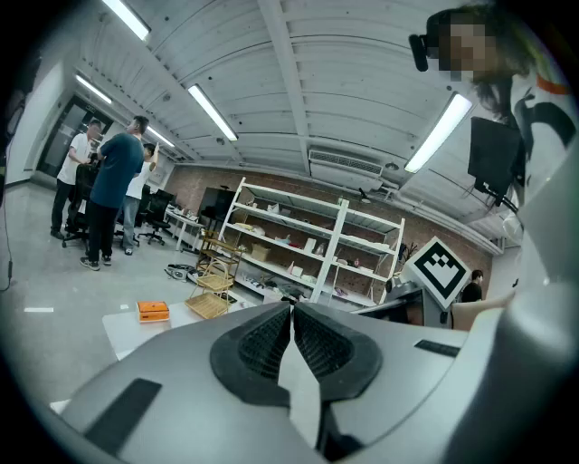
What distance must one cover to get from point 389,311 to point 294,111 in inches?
86.41

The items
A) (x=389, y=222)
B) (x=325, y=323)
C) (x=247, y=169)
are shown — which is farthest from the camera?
(x=247, y=169)

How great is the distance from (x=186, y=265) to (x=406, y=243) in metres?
4.062

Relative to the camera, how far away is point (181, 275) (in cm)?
158.4

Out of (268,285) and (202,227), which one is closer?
(268,285)

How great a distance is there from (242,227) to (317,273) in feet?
5.378

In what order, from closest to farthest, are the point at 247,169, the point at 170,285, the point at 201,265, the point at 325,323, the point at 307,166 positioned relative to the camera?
1. the point at 325,323
2. the point at 170,285
3. the point at 201,265
4. the point at 307,166
5. the point at 247,169

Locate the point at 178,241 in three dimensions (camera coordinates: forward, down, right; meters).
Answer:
(2.615, 0.154, -2.570)

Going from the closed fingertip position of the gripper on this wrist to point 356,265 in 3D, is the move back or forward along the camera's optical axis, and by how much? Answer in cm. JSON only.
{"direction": "forward", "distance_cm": 184.4}

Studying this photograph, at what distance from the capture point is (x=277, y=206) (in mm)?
2605

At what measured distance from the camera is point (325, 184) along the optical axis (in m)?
2.704

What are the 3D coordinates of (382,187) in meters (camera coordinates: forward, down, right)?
(2.150, -0.869, 1.660)

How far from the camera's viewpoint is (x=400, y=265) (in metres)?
2.199

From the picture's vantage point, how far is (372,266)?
2.332 m

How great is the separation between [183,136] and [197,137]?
0.665 meters

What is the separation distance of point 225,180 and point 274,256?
2545 millimetres

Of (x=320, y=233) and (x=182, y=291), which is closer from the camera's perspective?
(x=182, y=291)

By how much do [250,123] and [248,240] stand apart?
7.836 feet

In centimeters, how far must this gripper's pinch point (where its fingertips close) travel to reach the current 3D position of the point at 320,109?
233.1

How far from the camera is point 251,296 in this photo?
2.075m

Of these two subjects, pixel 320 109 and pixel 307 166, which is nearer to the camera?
pixel 320 109

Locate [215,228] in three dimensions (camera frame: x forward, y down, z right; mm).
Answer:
(2932, -138, -1742)

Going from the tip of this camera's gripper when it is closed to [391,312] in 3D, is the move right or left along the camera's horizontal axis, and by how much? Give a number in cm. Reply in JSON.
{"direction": "right", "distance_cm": 10.0}

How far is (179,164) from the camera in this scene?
13.452 ft

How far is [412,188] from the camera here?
2.081 meters

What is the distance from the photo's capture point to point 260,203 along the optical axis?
9.867 feet

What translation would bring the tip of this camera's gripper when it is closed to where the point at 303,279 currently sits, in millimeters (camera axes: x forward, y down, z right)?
(1892, 623, 181)
